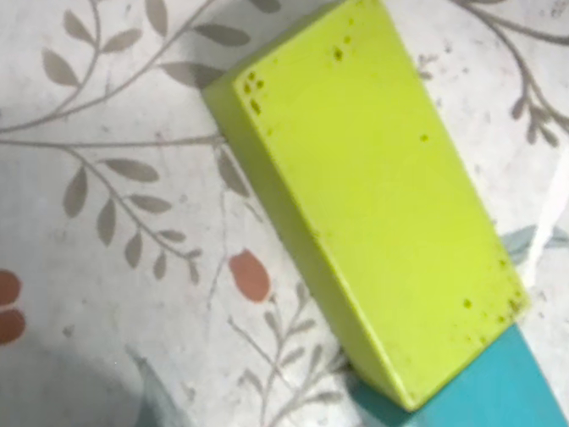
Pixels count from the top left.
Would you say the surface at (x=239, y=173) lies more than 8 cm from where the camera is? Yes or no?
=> yes
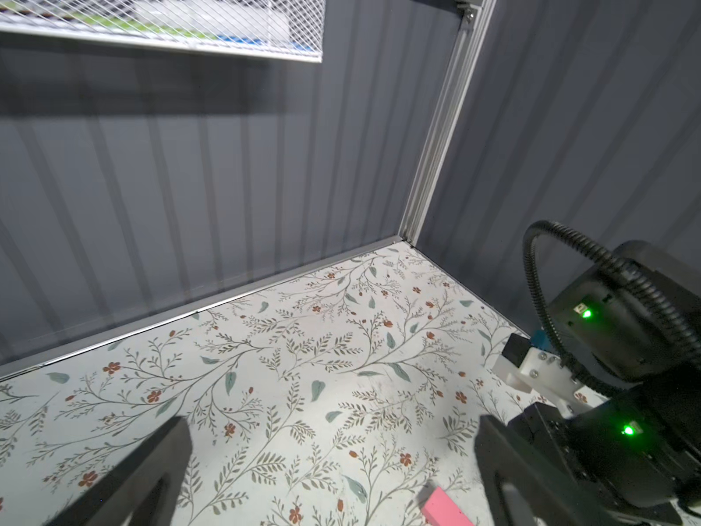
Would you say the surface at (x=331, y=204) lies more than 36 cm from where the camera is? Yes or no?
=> yes
